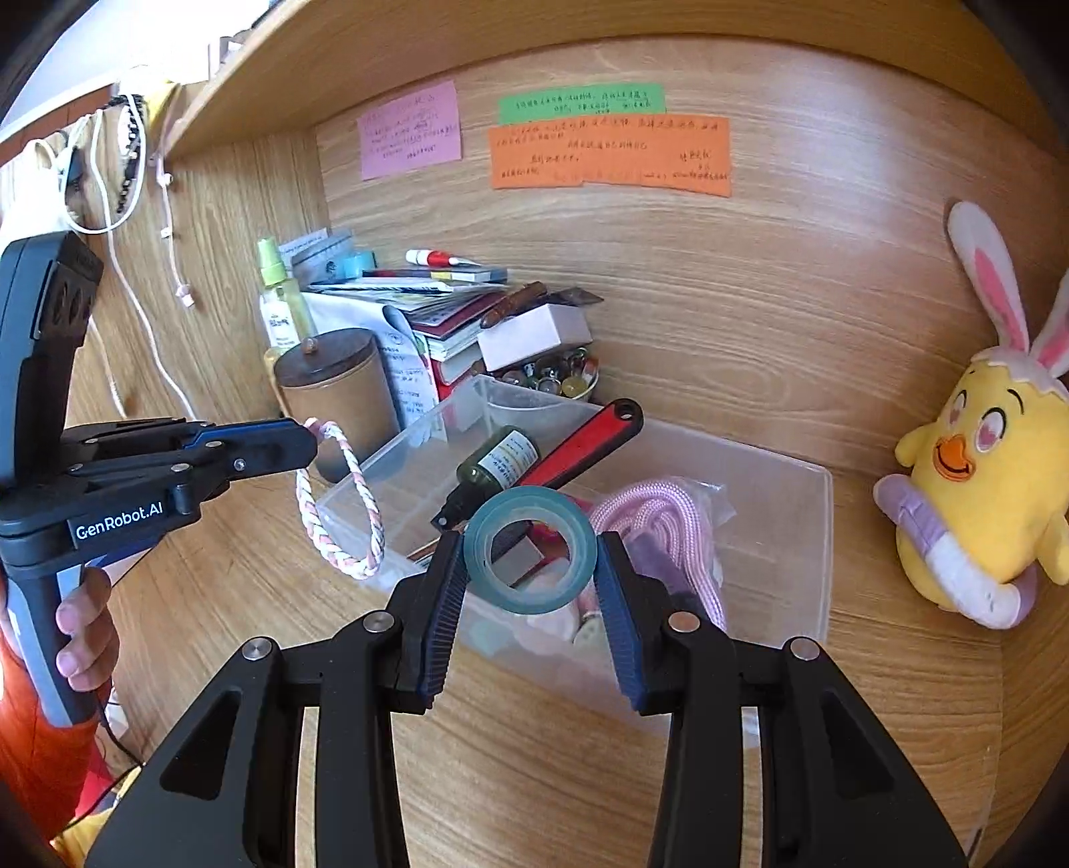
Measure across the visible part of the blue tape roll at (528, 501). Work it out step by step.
True size: about 3.9 cm
Edges: (529, 486), (529, 613)
Size in pixels = 613 - 486 = 127 px
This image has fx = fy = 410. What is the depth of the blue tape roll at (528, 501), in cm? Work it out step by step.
Depth = focal length * true size / size in pixels = 410 * 3.9 / 127 = 12.6 cm
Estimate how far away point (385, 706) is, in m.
0.061
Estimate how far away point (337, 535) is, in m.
0.208
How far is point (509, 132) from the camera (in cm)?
28.6
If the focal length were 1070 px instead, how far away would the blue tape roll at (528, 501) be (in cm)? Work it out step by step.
Depth = focal length * true size / size in pixels = 1070 * 3.9 / 127 = 32.9 cm
